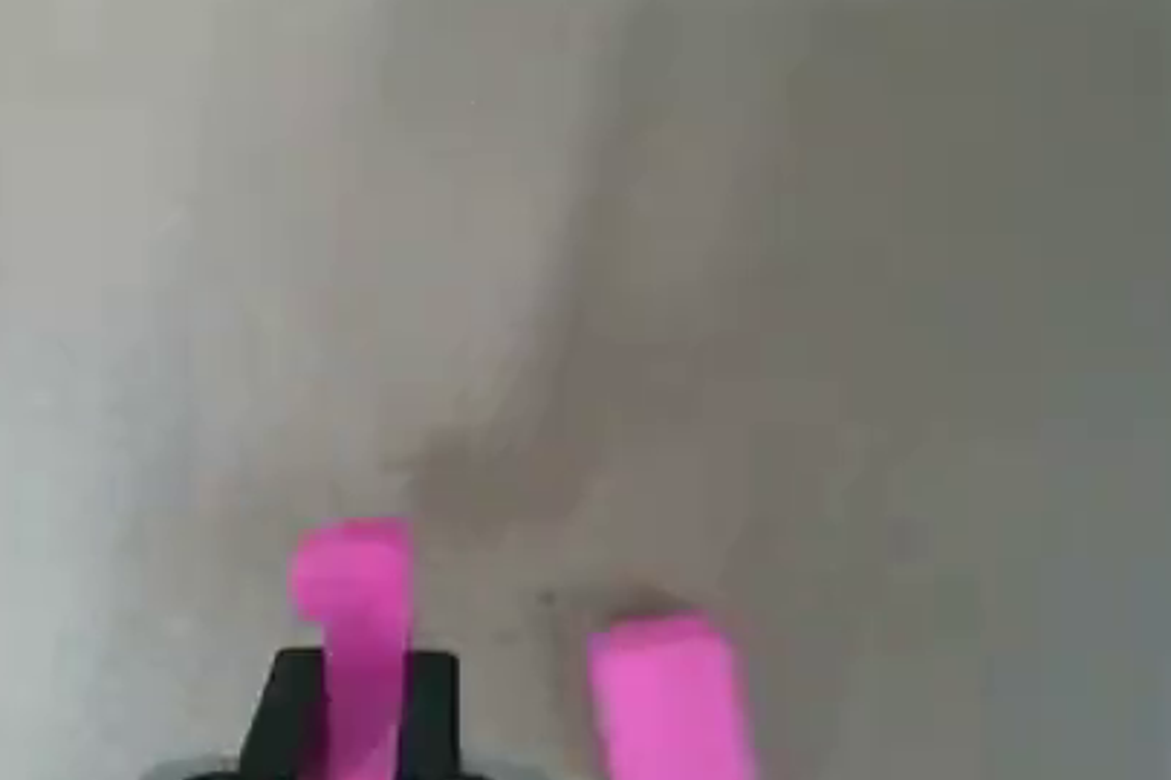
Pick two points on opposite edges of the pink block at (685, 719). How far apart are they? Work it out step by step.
True size ≈ 2.5 cm
Endpoints: (602, 734), (744, 710)
Size in the image = √((744 − 602)² + (734 − 710)²) = 144 px
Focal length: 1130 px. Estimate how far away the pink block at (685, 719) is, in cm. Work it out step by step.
Depth = focal length × true size / size in the image = 1130 × 2.5 / 144 = 19.6 cm
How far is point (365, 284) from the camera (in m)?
0.201
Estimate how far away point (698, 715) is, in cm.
19.3
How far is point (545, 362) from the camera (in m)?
0.201
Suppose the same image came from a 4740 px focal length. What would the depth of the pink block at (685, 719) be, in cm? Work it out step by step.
Depth = focal length × true size / size in the image = 4740 × 2.5 / 144 = 82.3 cm
